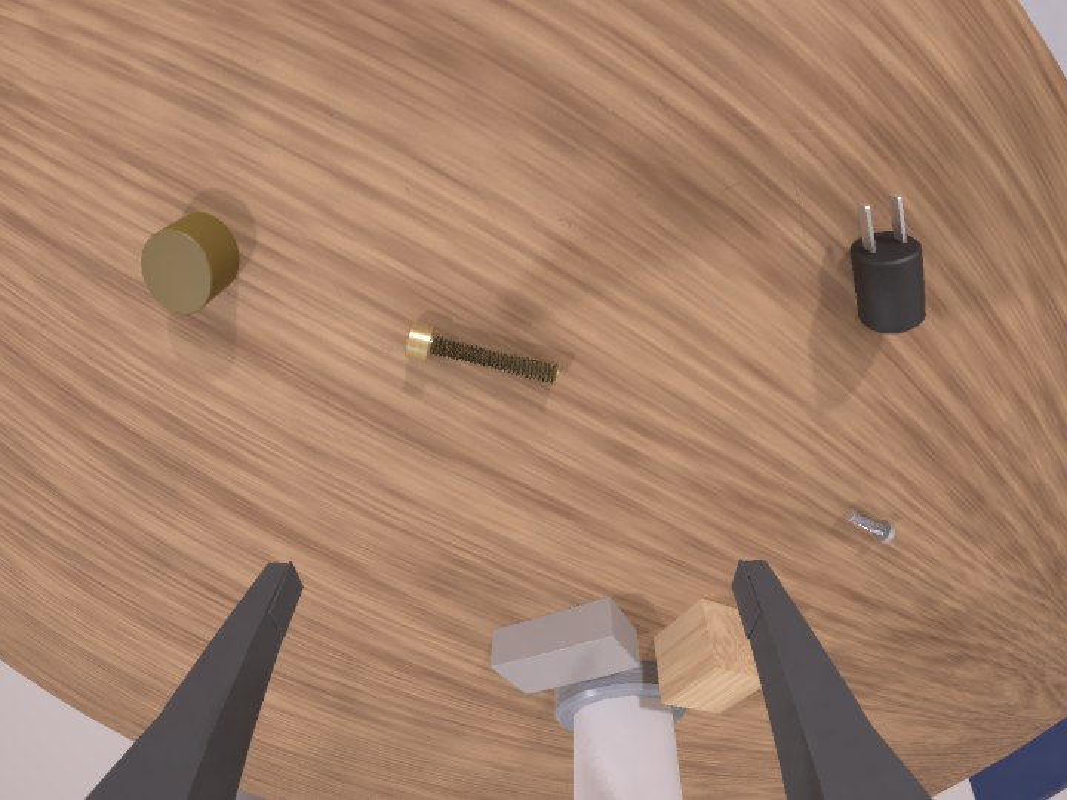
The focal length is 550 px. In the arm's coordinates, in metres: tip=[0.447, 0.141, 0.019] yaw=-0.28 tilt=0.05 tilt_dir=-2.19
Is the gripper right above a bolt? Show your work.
Bolt: at (517, 365)
Where the gripper would land: (525, 382)
Gap right in the picture ≈ -0.002 m
Gap up in the picture ≈ 0.012 m
Picture right, in the arm's axes = (cos(yaw), sin(yaw)) = (cos(-0.28), sin(-0.28)) = (0.961, -0.276)
Picture up, in the arm's axes = (-sin(yaw), cos(yaw)) = (0.276, 0.961)
Move = gap right · picture right + gap up · picture up = -0.002 · (0.961, -0.276) + 0.012 · (0.276, 0.961) = (0.001, 0.012) m
New position = tip + move = (0.447, 0.141) + (0.001, 0.012) = (0.448, 0.153) m
Distance to move = √(0.001² + 0.012²) = 0.012 m
Lined up (within 0.02 m)? 0.012 < 0.02, so yes
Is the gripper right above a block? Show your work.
Block: at (566, 646)
Where the gripper would land: (525, 382)
Gap right in the picture ≈ 0.016 m
Gap up in the picture ≈ -0.142 m
Picture right, in the arm's axes = (cos(yaw), sin(yaw)) = (cos(-0.28), sin(-0.28)) = (0.961, -0.276)
Picture up, in the arm's axes = (-sin(yaw), cos(yaw)) = (0.276, 0.961)
Move = gap right · picture right + gap up · picture up = 0.016 · (0.961, -0.276) + (-0.142) · (0.276, 0.961) = (-0.024, -0.141) m
New position = tip + move = (0.447, 0.141) + (-0.024, -0.141) = (0.423, 0.000) m
Distance to move = √((-0.024)² + (-0.141)²) = 0.143 m
Lined up (within 0.02 m)? 0.143 ≥ 0.02, so no
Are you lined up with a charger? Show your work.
Charger: at (888, 274)
Where the gripper would land: (525, 382)
Gap right in the picture ≈ 0.117 m
Gap up in the picture ≈ 0.055 m
Picture right, in the arm's axes = (cos(yaw), sin(yaw)) = (cos(-0.28), sin(-0.28)) = (0.961, -0.276)
Picture up, in the arm's axes = (-sin(yaw), cos(yaw)) = (0.276, 0.961)
Move = gap right · picture right + gap up · picture up = 0.117 · (0.961, -0.276) + 0.055 · (0.276, 0.961) = (0.128, 0.021) m
New position = tip + move = (0.447, 0.141) + (0.128, 0.021) = (0.575, 0.162) m
Distance to move = √(0.128² + 0.021²) = 0.130 m
Lined up (within 0.02 m)? 0.130 ≥ 0.02, so no
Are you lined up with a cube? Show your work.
Cube: at (706, 660)
Where the gripper would land: (525, 382)
Gap right in the picture ≈ 0.086 m
Gap up in the picture ≈ -0.142 m
Picture right, in the arm's axes = (cos(yaw), sin(yaw)) = (cos(-0.28), sin(-0.28)) = (0.961, -0.276)
Picture up, in the arm's axes = (-sin(yaw), cos(yaw)) = (0.276, 0.961)
Move = gap right · picture right + gap up · picture up = 0.086 · (0.961, -0.276) + (-0.142) · (0.276, 0.961) = (0.043, -0.160) m
New position = tip + move = (0.447, 0.141) + (0.043, -0.160) = (0.490, -0.019) m
Distance to move = √(0.043² + (-0.160)²) = 0.166 m
Lined up (within 0.02 m)? 0.166 ≥ 0.02, so no
